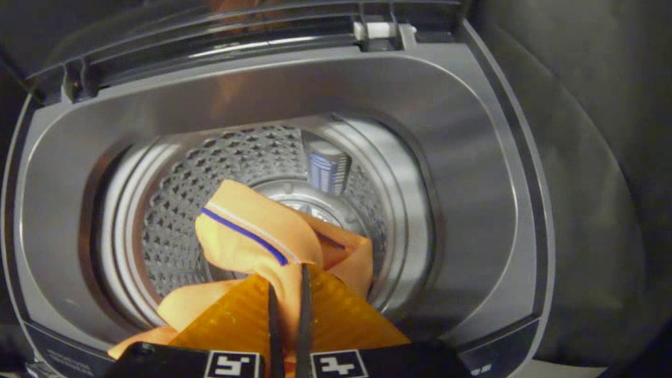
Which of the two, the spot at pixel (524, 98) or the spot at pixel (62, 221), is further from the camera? spot at pixel (524, 98)
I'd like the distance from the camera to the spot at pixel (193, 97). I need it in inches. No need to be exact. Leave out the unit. 8
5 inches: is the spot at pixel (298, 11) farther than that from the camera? Yes
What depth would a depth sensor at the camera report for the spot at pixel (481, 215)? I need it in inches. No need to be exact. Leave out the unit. 7
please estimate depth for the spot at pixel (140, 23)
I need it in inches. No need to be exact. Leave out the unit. 6
